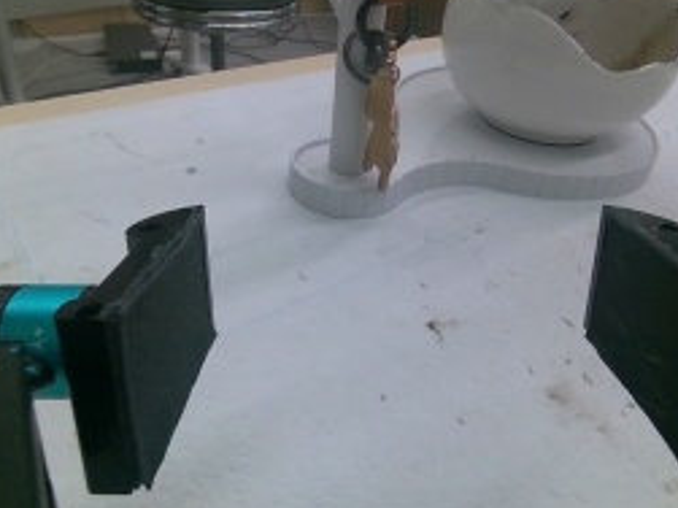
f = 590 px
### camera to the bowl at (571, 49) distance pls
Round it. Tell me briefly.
In this image, the depth of the bowl at (571, 49) is roughly 0.28 metres.

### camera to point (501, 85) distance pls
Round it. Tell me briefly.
In this image, the depth of point (501, 85) is roughly 0.31 metres.

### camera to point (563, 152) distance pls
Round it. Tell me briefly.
In this image, the depth of point (563, 152) is roughly 0.33 metres.

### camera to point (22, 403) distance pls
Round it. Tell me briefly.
In this image, the depth of point (22, 403) is roughly 0.06 metres.

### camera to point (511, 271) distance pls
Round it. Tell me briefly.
In this image, the depth of point (511, 271) is roughly 0.26 metres.

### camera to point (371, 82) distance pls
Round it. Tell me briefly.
In this image, the depth of point (371, 82) is roughly 0.25 metres.

